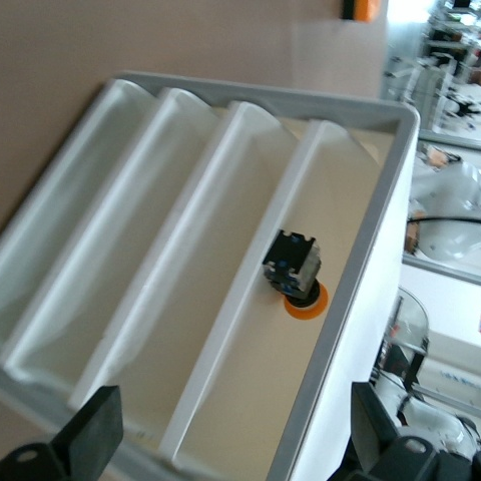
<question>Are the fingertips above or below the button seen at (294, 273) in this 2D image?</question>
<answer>below</answer>
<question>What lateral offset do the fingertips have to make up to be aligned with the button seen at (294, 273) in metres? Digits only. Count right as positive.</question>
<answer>0.03</answer>
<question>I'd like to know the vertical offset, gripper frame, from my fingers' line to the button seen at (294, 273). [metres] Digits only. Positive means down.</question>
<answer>-0.03</answer>
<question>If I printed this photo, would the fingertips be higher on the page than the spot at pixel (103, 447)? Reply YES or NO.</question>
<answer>YES</answer>
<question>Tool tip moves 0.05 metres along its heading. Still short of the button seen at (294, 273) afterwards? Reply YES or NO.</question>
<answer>YES</answer>
